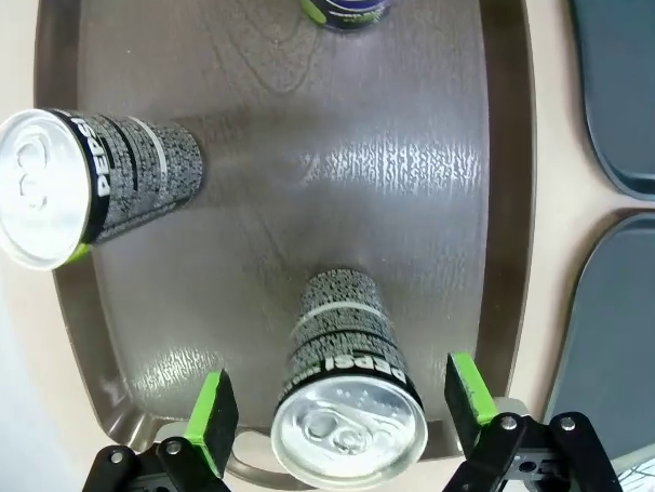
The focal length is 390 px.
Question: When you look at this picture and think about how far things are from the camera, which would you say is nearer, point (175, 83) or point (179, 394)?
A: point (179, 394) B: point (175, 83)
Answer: B

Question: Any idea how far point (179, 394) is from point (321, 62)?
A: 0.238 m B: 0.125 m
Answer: A

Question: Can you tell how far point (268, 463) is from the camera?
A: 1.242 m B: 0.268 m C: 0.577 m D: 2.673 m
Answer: B

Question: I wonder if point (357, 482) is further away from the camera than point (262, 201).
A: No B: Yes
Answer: A

